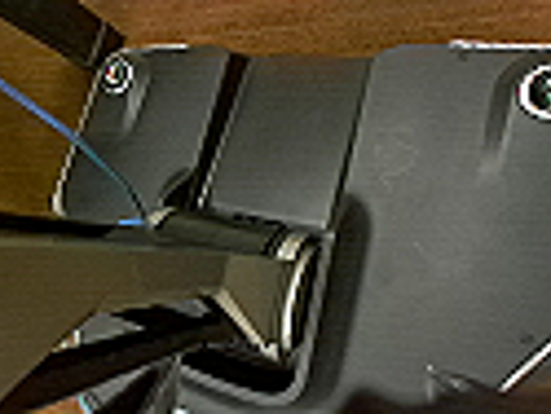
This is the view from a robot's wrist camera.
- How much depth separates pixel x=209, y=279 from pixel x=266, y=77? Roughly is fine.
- 12 inches
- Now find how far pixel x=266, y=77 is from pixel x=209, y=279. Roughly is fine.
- 15 inches
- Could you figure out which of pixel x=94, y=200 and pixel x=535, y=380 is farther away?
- Pixel x=94, y=200
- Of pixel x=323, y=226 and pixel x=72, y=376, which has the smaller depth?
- Pixel x=72, y=376
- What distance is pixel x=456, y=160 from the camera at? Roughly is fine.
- 16 inches
